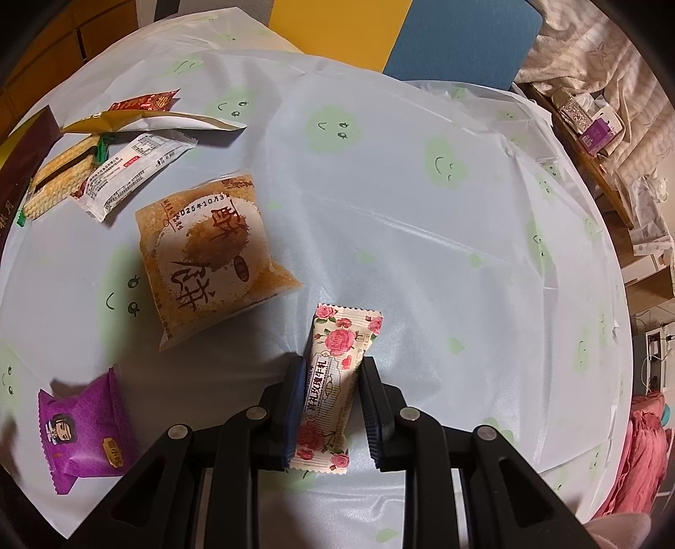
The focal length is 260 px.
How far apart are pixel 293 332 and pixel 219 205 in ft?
0.237

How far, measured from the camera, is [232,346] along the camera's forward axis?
113mm

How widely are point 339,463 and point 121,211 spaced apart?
18.9 cm

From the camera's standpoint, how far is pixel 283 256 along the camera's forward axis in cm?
13.2

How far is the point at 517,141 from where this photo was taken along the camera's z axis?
0.376m

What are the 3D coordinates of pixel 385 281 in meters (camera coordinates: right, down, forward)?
(0.030, -0.007, 0.140)

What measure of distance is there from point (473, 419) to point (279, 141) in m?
0.219

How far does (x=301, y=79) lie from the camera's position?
0.184m

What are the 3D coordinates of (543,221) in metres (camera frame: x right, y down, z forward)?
(0.227, -0.079, 0.200)

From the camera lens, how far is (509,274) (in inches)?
6.46

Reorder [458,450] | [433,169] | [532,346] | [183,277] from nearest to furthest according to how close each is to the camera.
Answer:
[458,450], [183,277], [532,346], [433,169]

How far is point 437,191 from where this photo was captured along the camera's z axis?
17.3 centimetres

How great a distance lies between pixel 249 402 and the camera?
10.7 cm

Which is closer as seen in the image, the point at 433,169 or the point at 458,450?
the point at 458,450

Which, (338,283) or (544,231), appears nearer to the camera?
(338,283)

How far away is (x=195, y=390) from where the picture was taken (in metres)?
0.103

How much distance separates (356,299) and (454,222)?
3.89 inches

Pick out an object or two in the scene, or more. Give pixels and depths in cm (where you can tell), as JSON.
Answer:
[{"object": "white wrapper", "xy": [130, 171], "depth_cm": 11.4}, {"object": "cracker pack", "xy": [59, 180]}, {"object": "pale blue tablecloth", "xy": [422, 211], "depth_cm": 16.2}, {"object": "red packet", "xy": [143, 101]}, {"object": "purple snack pack", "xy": [82, 429]}, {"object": "brown pastry pack", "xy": [213, 254], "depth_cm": 10.4}]
